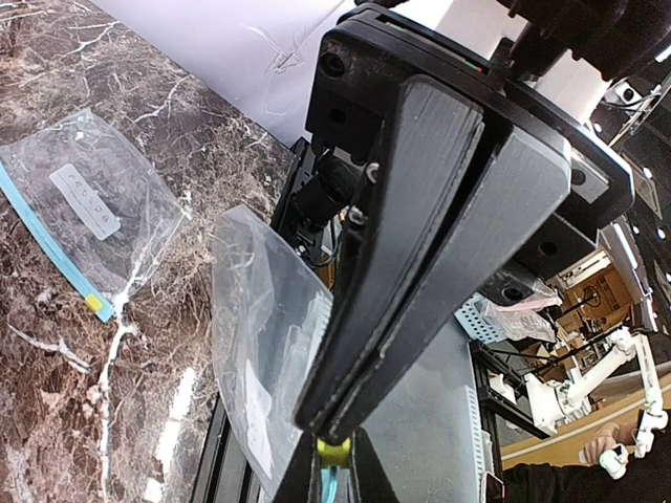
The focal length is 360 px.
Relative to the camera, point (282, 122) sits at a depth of 658 mm.
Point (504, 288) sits 116 mm from the camera.
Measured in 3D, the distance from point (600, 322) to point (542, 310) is 4231 mm.
